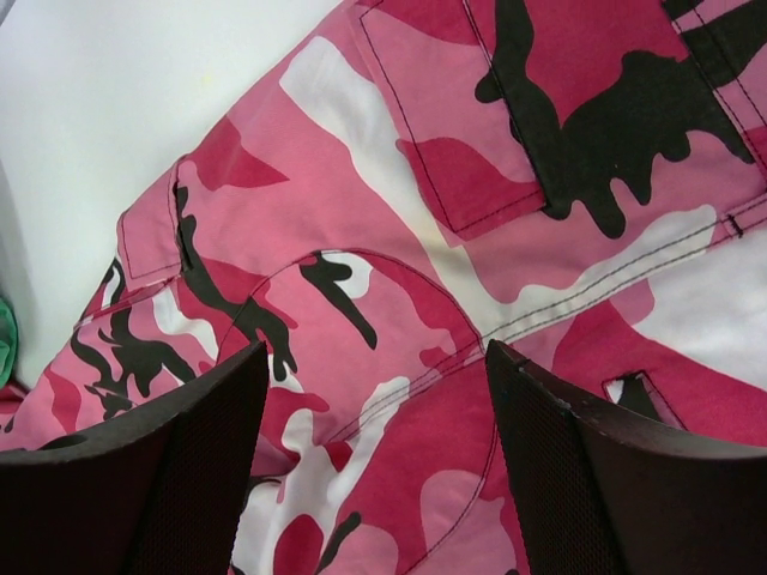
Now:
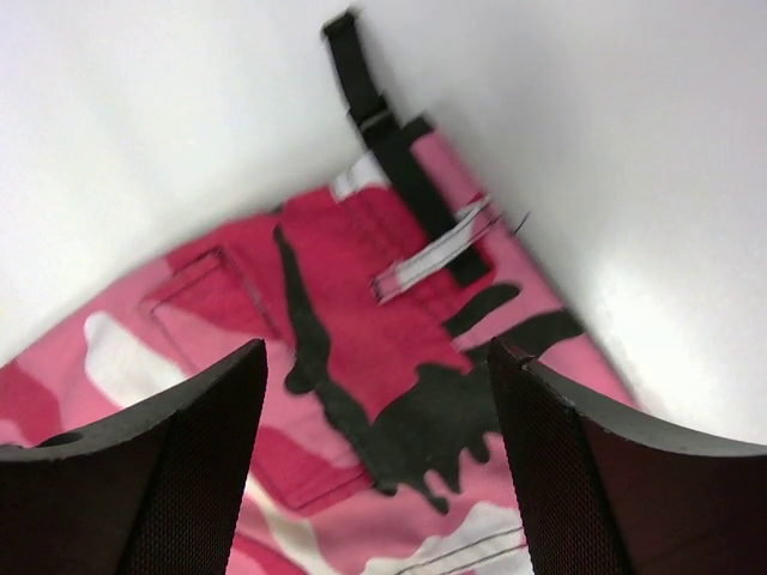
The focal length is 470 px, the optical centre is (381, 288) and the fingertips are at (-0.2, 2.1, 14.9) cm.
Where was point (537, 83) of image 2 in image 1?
out of view
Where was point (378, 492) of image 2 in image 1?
[546, 216]
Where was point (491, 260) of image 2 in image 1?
out of view
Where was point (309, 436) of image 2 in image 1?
[490, 145]
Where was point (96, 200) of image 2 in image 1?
out of view
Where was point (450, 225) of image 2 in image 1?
out of view
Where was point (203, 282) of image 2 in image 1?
out of view
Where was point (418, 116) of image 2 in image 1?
out of view
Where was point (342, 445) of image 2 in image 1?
[521, 157]
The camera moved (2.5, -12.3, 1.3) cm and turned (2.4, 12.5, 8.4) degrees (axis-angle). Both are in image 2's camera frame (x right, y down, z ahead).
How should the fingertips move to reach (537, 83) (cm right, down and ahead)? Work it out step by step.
Match in image 1: out of view, so can't triangulate
Depth by eye ≈ 17.6 cm
Right of the camera = (x − centre x) × depth ÷ focal length = (537 − 381) × 17.6 ÷ 470 = 5.8 cm
Down from the camera = (y − centre y) × depth ÷ focal length = (83 − 288) × 17.6 ÷ 470 = -7.7 cm
From the fingertips = (right, down, depth) − fingertips = (5.8, -7.7, 17.6) − (-0.2, 2.1, 14.9) = (6.0, -9.8, 2.7) cm
Between the fingers? no
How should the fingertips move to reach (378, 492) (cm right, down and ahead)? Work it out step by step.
Match in image 1: (546, 216)
Lens distortion: small
With the camera's turn undone = (546, 216) rotated by (-2.4, -12.5, -8.4) degrees = (427, 224)
Disparity in y = 224 − 492 = -268 px
Pixels from centre = 224 − 288 = -64 px
Depth = (focal length × move down − pixels from centre × move ahead) ÷ disparity = (470 × (-12.3) − (-64) × 1.3) ÷ (-268) = (-5781 − (-83.2)) ÷ (-268) = -5697.8 ÷ (-268) = 21.3 cm
Right of the camera = (x − centre x) × depth ÷ focal length = (378 − 381) × 21.3 ÷ 470 = -0.1 cm
Down from the camera = (y − centre y) × depth ÷ focal length = (492 − 288) × 21.3 ÷ 470 = 9.2 cm
From the fingertips = (right, down, depth) − fingertips = (-0.1, 9.2, 21.3) − (-0.2, 2.1, 14.9) = (0.1, 7.1, 6.4) cm
Between the fingers? no
